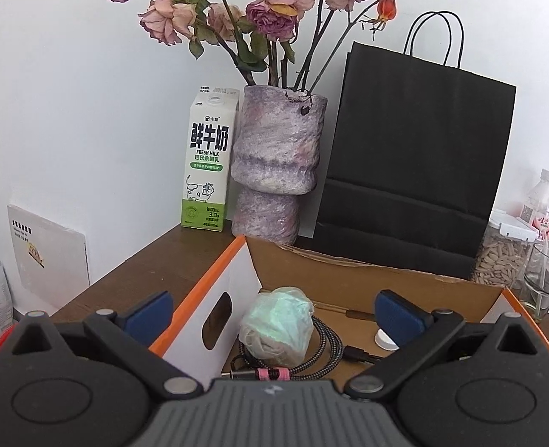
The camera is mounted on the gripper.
Point column 320, row 33 has a depth from the camera of 0.342 m.
Going straight from point column 108, row 26 to point column 211, row 221 covers 0.504 m.
Between point column 314, row 150 and point column 108, row 26, the object deeper in the scene is point column 108, row 26.
Along the camera's viewing axis, point column 513, row 335 is 0.073 m out.
The depth of point column 211, row 221 is 0.504 m.
